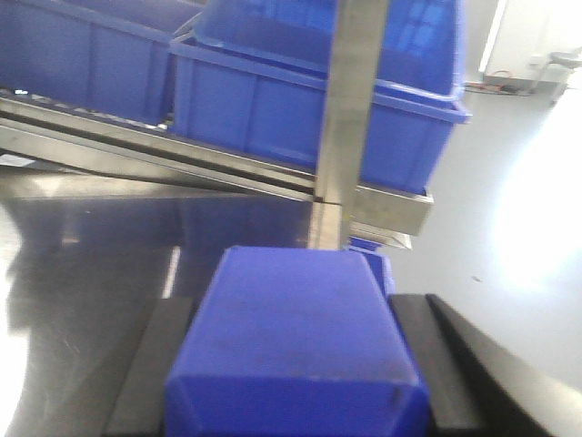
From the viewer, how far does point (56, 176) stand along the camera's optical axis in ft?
2.321

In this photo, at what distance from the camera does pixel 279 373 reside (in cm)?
7.2

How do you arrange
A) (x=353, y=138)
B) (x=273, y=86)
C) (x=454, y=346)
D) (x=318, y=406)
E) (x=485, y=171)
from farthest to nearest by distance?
1. (x=485, y=171)
2. (x=273, y=86)
3. (x=353, y=138)
4. (x=454, y=346)
5. (x=318, y=406)

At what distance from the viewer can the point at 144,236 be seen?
22.82 inches

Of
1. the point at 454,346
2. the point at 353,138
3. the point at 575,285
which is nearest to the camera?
the point at 454,346

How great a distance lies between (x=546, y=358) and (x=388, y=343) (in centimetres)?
170.3

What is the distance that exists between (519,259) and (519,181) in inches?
35.25

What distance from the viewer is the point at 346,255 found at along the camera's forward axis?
0.381 ft

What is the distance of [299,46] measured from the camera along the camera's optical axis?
3.202 feet

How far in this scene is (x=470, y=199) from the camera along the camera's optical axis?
8.230ft

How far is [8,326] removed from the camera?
42.8cm

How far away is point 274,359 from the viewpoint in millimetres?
75

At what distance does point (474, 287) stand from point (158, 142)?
4.937 feet

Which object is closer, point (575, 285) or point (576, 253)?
point (575, 285)

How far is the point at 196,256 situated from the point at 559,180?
2.844 m

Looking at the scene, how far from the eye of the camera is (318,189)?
0.694m

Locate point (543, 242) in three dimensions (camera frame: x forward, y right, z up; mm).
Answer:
(2140, 1195, -187)

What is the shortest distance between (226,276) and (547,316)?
188.8 centimetres

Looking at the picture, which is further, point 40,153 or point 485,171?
point 485,171

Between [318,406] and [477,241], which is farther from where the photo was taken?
[477,241]

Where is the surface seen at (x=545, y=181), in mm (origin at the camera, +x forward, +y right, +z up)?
(2752, 1548, 131)

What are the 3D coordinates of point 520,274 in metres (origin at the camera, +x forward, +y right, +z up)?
(1.911, 0.972, -0.301)
